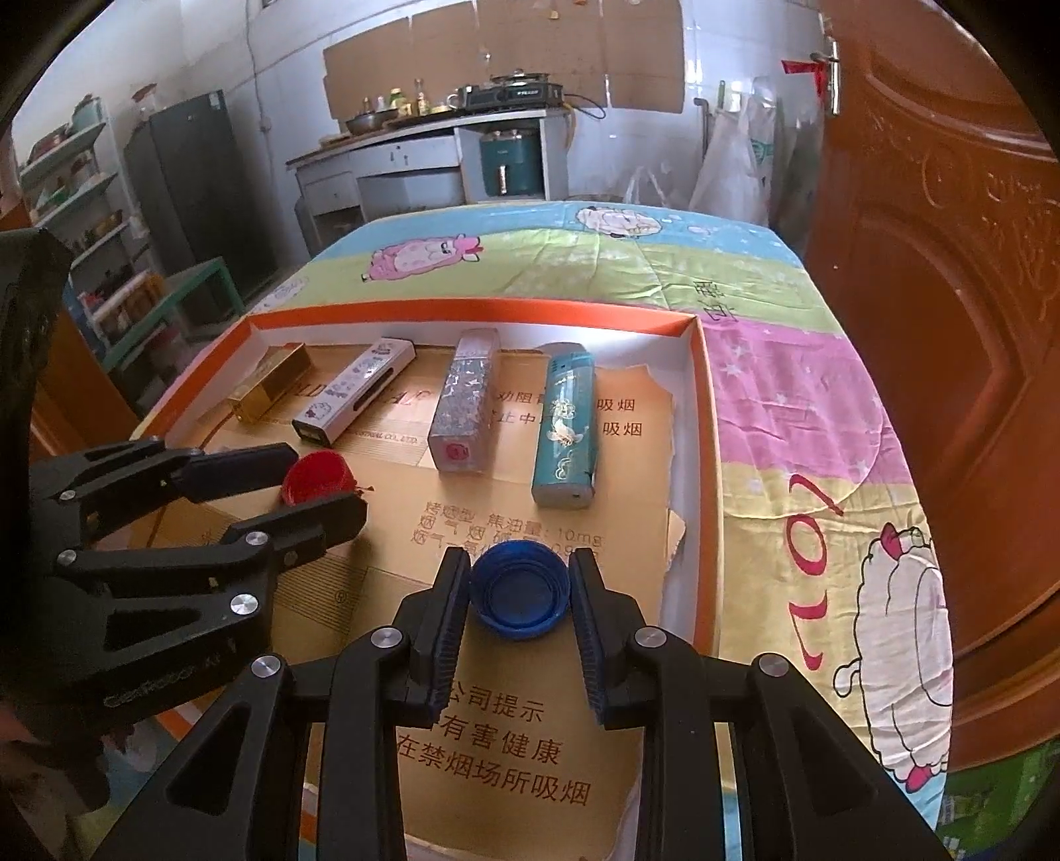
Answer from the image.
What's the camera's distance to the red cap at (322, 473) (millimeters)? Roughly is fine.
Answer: 155mm.
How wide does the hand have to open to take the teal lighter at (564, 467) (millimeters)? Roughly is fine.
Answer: 22mm.
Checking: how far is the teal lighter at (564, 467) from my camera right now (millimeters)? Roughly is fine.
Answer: 146mm.
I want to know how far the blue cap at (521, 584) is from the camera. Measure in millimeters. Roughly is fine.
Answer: 122mm.
